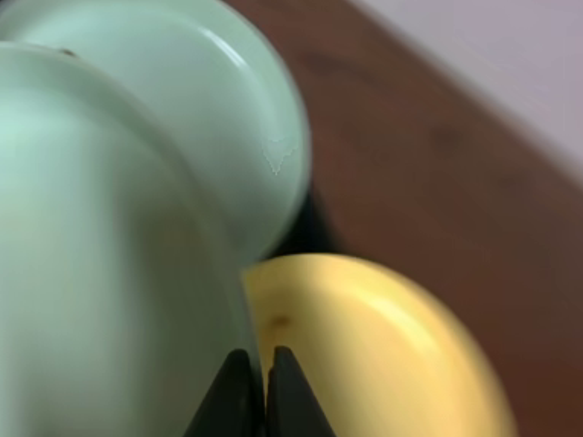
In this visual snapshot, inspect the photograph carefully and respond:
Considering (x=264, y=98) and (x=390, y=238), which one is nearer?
(x=264, y=98)

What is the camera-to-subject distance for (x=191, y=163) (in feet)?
0.933

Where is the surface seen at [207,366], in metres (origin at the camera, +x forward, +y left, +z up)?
(0.109, 0.019, -0.033)

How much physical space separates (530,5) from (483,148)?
0.129 meters

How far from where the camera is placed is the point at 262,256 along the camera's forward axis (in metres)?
0.268

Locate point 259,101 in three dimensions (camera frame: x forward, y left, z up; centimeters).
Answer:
(30.1, 2.0, 7.2)

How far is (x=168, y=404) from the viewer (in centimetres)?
11.1

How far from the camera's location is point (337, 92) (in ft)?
1.316

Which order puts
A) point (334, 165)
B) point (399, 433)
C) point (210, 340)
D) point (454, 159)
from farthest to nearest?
point (454, 159) > point (334, 165) > point (399, 433) > point (210, 340)

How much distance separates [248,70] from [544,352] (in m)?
0.328

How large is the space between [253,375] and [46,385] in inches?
2.42

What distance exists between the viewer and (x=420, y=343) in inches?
11.76

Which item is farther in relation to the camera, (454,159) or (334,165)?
(454,159)

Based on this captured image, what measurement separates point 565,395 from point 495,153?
0.220 meters

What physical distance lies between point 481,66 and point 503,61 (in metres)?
0.018

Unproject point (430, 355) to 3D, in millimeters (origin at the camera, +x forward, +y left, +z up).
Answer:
(298, -81, -80)

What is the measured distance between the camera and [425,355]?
0.298 metres

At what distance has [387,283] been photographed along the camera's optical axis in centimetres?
29.2

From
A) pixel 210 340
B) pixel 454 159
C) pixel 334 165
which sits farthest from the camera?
pixel 454 159

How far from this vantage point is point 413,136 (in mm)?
433

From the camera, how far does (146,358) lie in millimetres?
113

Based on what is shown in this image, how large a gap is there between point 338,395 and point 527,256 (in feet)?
0.865
